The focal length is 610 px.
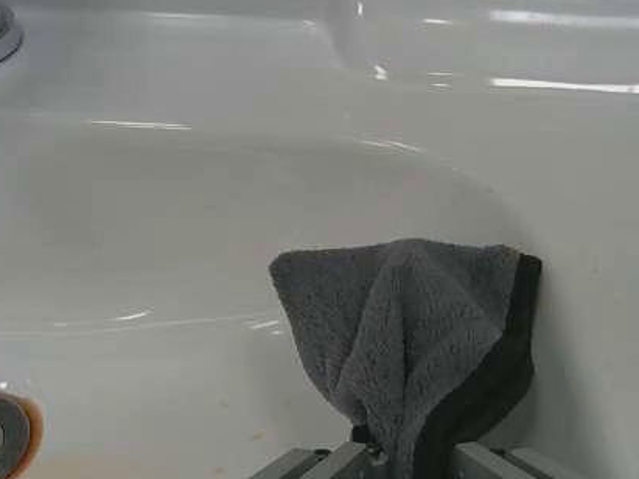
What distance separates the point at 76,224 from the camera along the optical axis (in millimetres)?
300

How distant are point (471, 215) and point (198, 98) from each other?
0.13m

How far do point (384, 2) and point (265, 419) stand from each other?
212mm

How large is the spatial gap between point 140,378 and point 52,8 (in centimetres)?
18.9

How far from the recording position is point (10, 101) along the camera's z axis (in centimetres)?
28.3

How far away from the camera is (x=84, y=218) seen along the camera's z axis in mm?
298

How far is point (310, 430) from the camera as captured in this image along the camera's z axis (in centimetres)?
28.3

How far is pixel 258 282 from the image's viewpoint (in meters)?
0.31

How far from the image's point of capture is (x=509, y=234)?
22.8 centimetres

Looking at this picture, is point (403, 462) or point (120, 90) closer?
point (403, 462)

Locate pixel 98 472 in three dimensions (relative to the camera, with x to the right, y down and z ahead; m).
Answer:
(-0.105, 0.111, 0.287)

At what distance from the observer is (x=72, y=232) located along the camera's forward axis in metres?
0.30

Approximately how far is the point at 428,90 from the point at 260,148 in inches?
3.29

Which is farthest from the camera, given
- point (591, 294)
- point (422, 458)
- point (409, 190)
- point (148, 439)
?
point (148, 439)

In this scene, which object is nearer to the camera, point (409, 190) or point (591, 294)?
point (591, 294)

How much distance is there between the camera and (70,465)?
29.1cm

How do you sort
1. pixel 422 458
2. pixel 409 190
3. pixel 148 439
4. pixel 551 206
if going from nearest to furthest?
1. pixel 422 458
2. pixel 551 206
3. pixel 409 190
4. pixel 148 439

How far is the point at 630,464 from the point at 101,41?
291mm

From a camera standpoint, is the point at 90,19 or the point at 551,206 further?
the point at 90,19

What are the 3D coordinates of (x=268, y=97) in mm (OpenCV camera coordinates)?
(-23, -65, 288)

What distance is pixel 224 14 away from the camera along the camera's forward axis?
1.053 ft

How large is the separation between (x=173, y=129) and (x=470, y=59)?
143 millimetres

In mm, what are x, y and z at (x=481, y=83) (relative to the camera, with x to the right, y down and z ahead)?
(77, -74, 289)
